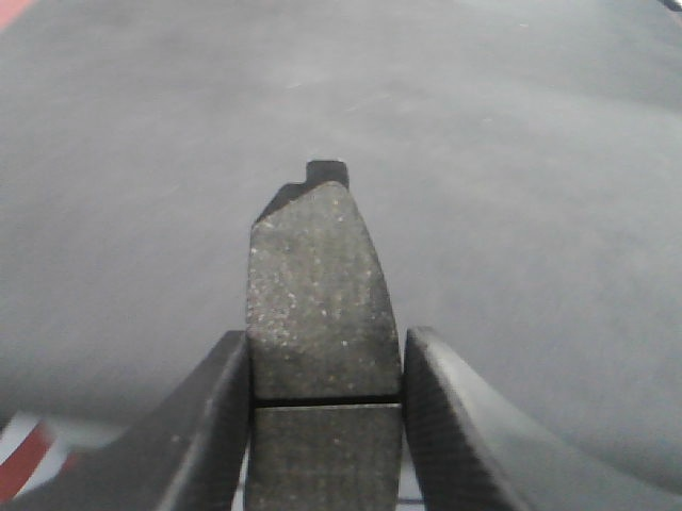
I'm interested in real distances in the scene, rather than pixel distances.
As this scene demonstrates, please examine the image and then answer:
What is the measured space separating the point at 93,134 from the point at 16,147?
0.066 metres

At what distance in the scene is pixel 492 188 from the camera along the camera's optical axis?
63.1 cm

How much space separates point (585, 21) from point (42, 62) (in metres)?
1.058

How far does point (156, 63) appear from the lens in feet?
2.225

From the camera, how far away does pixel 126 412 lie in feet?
1.235

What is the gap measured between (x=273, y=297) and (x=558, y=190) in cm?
61.1

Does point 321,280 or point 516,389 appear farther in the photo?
point 516,389

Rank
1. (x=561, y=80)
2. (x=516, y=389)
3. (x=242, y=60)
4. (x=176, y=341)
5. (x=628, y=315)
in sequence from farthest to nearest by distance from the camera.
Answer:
(x=561, y=80) → (x=242, y=60) → (x=628, y=315) → (x=516, y=389) → (x=176, y=341)

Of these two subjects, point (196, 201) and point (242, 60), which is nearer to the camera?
point (196, 201)

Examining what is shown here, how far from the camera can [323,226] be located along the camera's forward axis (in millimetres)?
139

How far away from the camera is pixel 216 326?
1.388 feet

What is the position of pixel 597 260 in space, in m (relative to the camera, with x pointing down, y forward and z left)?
(0.031, 0.576, -0.291)

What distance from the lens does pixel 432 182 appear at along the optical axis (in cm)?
61.5

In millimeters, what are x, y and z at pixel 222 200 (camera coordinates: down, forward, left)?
(-31, 524, 108)

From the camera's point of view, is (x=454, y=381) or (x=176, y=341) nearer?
(x=454, y=381)

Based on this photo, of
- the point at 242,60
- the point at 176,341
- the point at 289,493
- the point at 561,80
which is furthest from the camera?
the point at 561,80

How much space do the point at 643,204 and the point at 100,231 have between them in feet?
2.077

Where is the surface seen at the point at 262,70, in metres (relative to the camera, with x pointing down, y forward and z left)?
(-0.222, 0.721, 0.092)

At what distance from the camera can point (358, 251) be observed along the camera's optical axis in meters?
0.136

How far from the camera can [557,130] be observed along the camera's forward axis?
2.522ft

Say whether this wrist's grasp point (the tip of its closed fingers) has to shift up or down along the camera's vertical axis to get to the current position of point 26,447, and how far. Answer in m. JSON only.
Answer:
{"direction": "down", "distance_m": 0.056}

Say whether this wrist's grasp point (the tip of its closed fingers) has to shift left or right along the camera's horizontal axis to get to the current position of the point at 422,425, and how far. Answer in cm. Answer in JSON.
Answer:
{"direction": "right", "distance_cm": 1.9}

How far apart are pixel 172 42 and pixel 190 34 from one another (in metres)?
0.037

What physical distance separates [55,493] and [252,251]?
0.260ft

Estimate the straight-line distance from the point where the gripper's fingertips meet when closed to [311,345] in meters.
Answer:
0.007

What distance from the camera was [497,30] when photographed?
1.003 metres

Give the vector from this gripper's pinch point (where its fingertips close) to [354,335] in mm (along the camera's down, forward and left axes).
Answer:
(-5, 6, -6)
